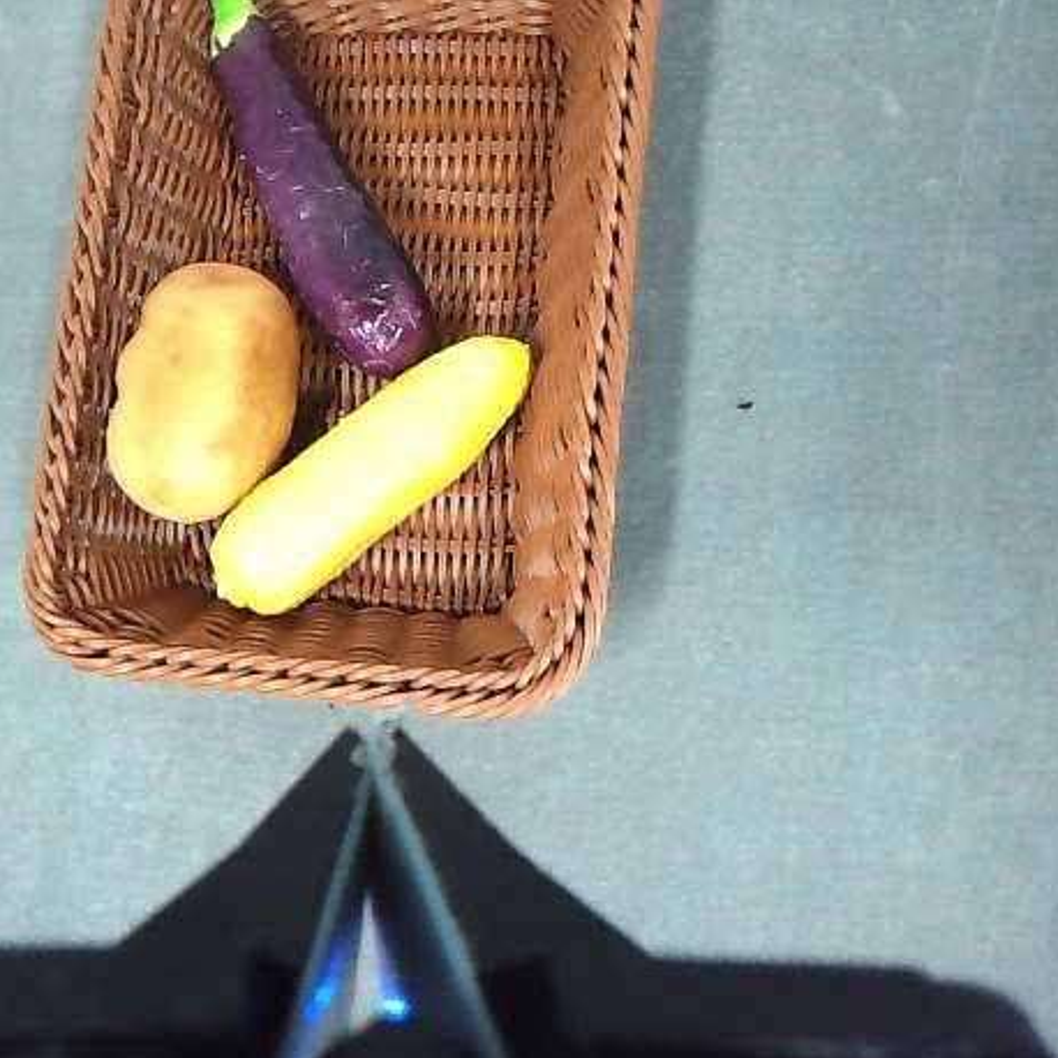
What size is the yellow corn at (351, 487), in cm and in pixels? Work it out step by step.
True span ≈ 13.4 cm
Edge pixels: (217, 592), (527, 351)
Span in the image = √((527 − 217)² + (592 − 351)²) = 393 px
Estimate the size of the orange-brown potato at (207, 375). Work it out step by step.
True span ≈ 8.9 cm
Edge pixels: (184, 521), (226, 264)
Span in the image = √((226 − 184)² + (521 − 264)²) = 260 px
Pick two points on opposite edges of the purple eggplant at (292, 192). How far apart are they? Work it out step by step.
True span ≈ 3.2 cm
Edge pixels: (265, 209), (343, 163)
Span in the image = √((343 − 265)² + (209 − 163)²) = 91 px
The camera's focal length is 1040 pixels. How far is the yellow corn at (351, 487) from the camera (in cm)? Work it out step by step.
Depth = focal length × true span ÷ span in the image = 1040 × 13.4 ÷ 393 = 35.5 cm
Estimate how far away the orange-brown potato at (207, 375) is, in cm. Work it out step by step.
Depth = focal length × true span ÷ span in the image = 1040 × 8.9 ÷ 260 = 35.6 cm
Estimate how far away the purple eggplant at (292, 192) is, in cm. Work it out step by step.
Depth = focal length × true span ÷ span in the image = 1040 × 3.2 ÷ 91 = 36.6 cm
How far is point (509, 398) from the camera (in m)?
0.357
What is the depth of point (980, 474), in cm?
36.3
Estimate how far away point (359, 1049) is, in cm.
7.2
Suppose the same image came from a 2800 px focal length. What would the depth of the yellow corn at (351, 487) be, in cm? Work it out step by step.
Depth = focal length × true span ÷ span in the image = 2800 × 13.4 ÷ 393 = 95.5 cm
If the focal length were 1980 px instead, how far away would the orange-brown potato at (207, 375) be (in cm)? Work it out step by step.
Depth = focal length × true span ÷ span in the image = 1980 × 8.9 ÷ 260 = 67.8 cm
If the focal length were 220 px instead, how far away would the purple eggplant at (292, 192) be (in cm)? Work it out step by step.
Depth = focal length × true span ÷ span in the image = 220 × 3.2 ÷ 91 = 7.7 cm
